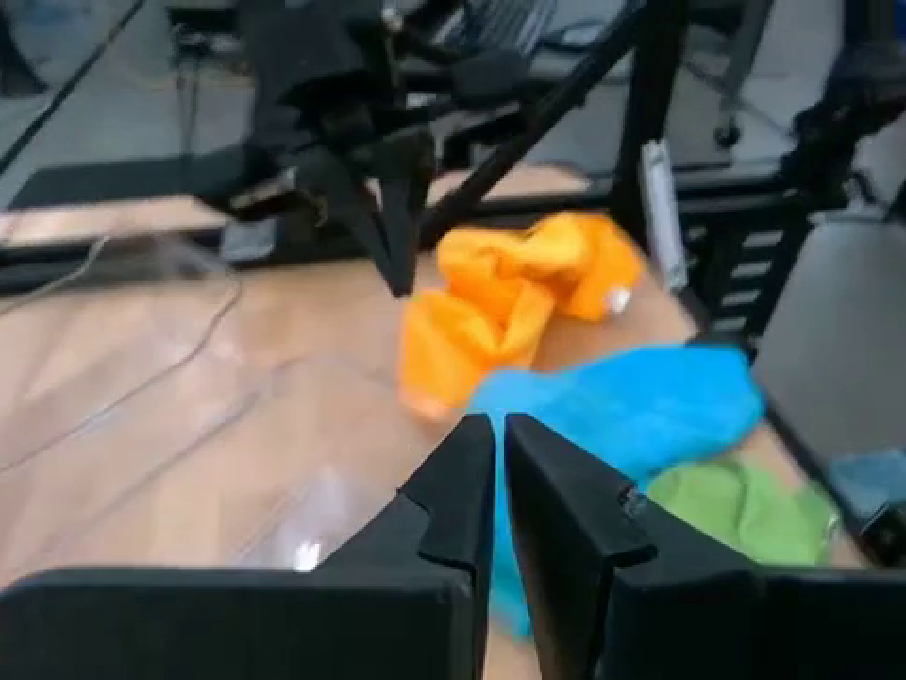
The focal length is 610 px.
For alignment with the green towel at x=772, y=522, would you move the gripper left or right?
I'd say right.
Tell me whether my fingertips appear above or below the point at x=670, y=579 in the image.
The fingertips appear above the point at x=670, y=579 in the image.
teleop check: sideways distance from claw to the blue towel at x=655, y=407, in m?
About 0.159 m right.
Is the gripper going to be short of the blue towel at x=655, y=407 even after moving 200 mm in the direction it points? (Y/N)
Y.
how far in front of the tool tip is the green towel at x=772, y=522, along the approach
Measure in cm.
Roughly 19.8 cm ahead of the tips.
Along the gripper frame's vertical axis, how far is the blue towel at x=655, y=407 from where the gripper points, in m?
Go 0.155 m down.
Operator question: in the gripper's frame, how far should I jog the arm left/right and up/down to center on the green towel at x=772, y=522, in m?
Shift 0.180 m right and 0.159 m down.
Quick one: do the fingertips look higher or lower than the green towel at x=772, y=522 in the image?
The fingertips are higher in the image.
